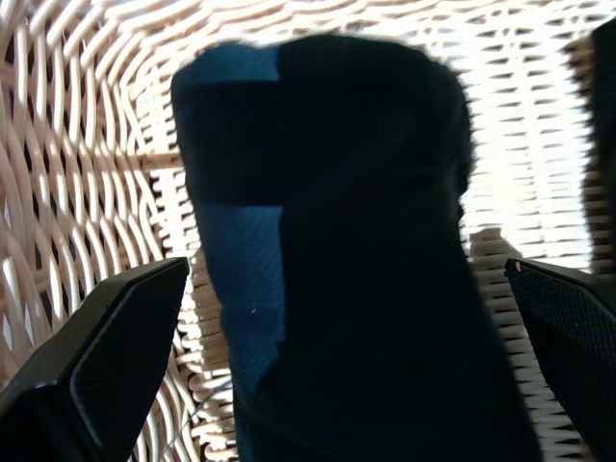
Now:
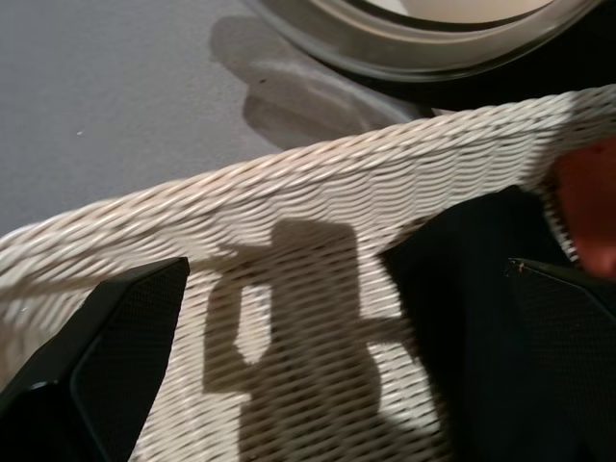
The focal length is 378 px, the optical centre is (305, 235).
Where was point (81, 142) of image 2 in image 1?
out of view
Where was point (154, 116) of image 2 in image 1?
out of view
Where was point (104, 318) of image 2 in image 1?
on the gripper
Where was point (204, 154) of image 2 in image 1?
out of view
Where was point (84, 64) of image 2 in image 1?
out of view
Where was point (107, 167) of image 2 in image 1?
out of view
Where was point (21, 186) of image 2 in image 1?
out of view
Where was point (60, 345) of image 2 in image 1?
on the gripper
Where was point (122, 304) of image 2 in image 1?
on the gripper
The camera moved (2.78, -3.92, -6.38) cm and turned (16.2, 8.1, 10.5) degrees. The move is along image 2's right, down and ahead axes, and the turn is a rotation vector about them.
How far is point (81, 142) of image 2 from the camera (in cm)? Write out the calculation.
Same point in image 1: out of view, so can't triangulate
Depth ≈ 57.2 cm
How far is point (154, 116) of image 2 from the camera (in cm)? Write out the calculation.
Same point in image 1: out of view, so can't triangulate
Depth ≈ 58.1 cm
